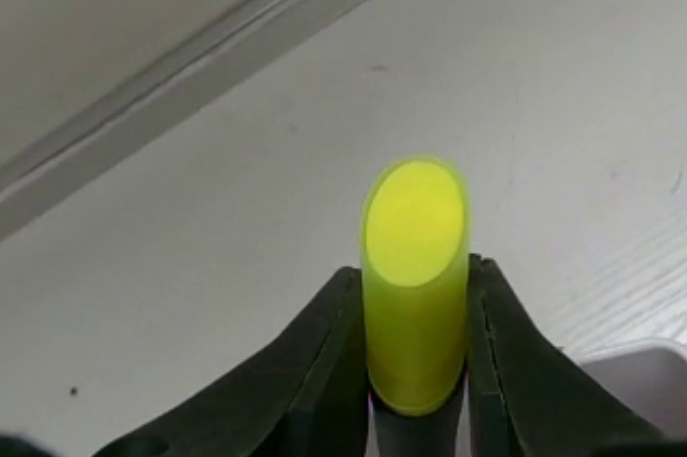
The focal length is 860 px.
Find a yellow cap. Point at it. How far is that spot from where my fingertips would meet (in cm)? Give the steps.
Where the fingertips would meet: at (420, 281), depth ≈ 14.9 cm
Yellow cap: at (415, 239), depth ≈ 12.8 cm
Forward = object depth − fingertip depth = 12.8 − 14.9 = -2.1 cm
Right of the fingertips ≈ 0.0 cm
Down from the fingertips ≈ -0.9 cm
Straight-line distance = √(forward² + right² + down²) = √((-2.1)² + 0.0² + (-0.9)²) = 2.3 cm
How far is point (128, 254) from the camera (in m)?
0.38
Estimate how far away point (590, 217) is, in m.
0.33
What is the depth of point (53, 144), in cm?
41.8
